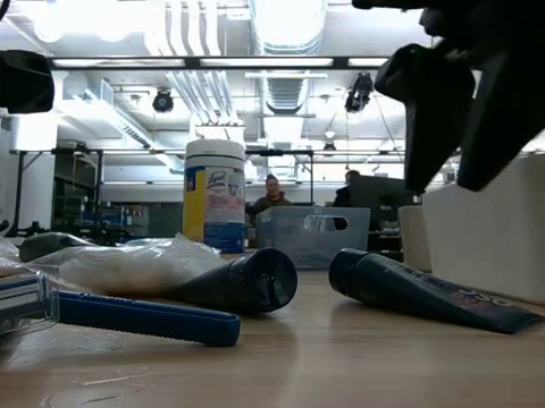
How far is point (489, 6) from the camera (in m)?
0.147
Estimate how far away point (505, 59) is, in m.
0.148
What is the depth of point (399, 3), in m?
0.211
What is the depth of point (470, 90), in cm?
25.1
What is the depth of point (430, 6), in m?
0.212
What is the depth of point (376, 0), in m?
0.208
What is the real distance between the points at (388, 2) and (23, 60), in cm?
35.7
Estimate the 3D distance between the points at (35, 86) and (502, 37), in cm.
36.3
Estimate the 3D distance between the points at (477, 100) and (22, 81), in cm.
37.6
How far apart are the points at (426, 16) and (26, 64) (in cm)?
37.7
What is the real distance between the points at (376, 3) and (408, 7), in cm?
1.9
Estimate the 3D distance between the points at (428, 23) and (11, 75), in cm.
36.2
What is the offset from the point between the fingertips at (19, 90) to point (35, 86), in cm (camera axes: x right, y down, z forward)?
-0.3, -1.1, 2.5
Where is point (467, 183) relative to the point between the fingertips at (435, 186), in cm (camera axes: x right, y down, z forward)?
0.1, 0.0, -2.9
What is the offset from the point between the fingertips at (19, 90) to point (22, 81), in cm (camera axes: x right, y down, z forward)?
-2.0, -1.8, 3.2
